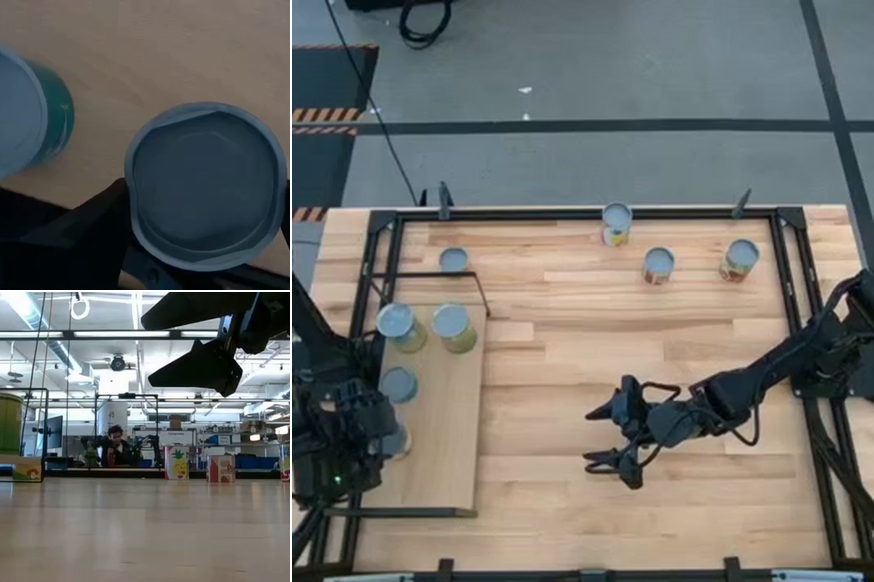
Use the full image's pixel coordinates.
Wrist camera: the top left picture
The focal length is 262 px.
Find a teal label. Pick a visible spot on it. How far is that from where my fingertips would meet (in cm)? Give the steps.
Where the fingertips would meet: at (209, 193), depth ≈ 11.0 cm
Teal label: at (59, 109), depth ≈ 13.4 cm
Ahead = object depth - fingertip depth = 13.4 - 11.0 = 2.4 cm
Right of the fingertips ≈ -7.4 cm
Down from the fingertips ≈ -3.9 cm
Total distance = sqrt(ahead^2 + right^2 + down^2) = sqrt(2.4^2 + (-7.4)^2 + (-3.9)^2) = 8.7 cm
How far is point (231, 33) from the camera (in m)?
0.143
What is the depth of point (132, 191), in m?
0.097
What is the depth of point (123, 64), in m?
0.143
